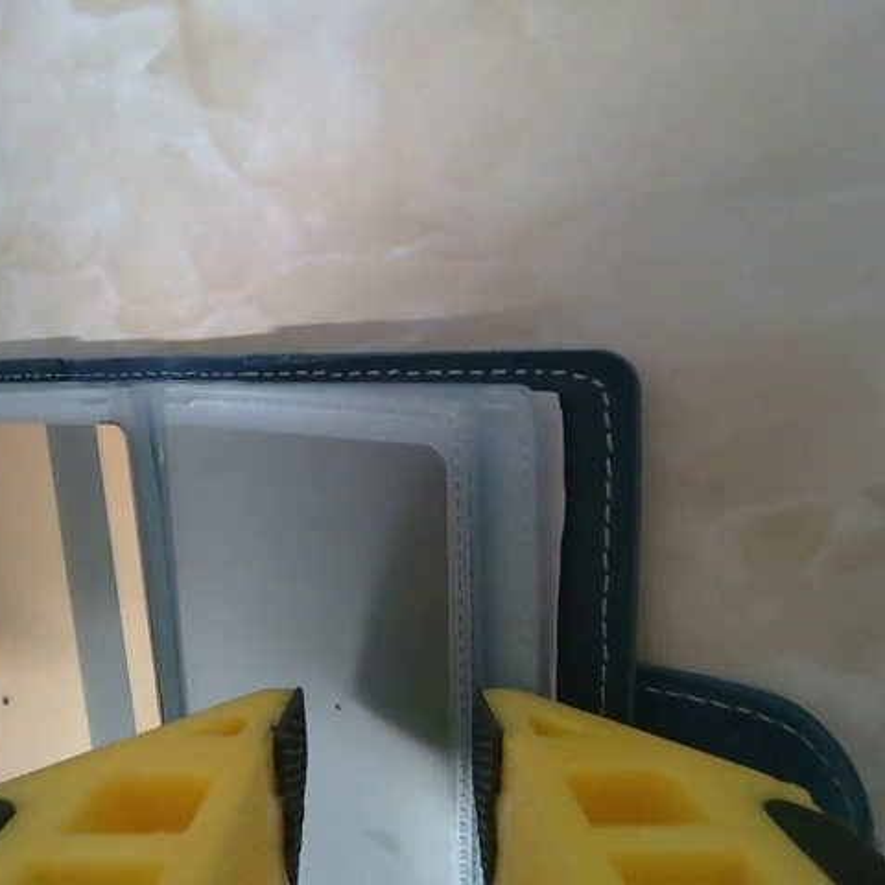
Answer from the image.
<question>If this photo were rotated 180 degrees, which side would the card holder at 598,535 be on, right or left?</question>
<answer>Left.</answer>
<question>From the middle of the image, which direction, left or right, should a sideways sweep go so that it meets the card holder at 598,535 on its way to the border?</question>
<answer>Right.</answer>
